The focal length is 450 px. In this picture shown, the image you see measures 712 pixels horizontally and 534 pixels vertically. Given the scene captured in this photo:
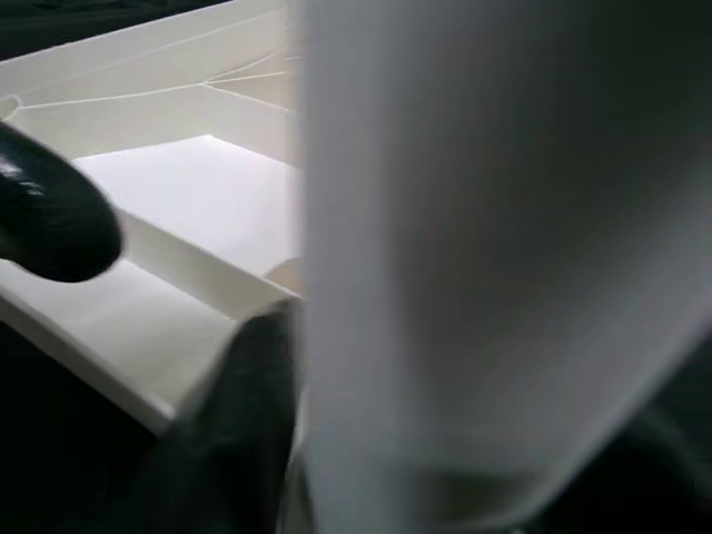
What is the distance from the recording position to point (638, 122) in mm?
60

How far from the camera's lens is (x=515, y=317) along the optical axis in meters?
0.07

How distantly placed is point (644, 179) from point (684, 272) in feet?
0.09

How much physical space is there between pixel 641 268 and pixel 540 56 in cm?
3.6

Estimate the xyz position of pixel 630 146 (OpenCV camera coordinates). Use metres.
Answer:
(0.037, -0.016, 0.061)

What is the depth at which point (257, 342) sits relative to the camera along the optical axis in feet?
0.23

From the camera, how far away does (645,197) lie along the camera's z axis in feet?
0.21

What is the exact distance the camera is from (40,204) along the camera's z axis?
6.8cm

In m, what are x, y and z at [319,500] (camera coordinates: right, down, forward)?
(-0.006, 0.036, 0.067)

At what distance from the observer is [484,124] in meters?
0.06

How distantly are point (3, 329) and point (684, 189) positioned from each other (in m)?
0.18

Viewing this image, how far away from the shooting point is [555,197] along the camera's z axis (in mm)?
63

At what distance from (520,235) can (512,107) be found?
0.02 meters

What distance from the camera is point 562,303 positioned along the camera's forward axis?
0.07m

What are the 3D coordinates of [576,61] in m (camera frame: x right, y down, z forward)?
(0.029, -0.027, 0.060)

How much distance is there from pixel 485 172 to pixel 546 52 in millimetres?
17

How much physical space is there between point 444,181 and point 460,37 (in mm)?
20

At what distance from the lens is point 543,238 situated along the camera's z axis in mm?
64
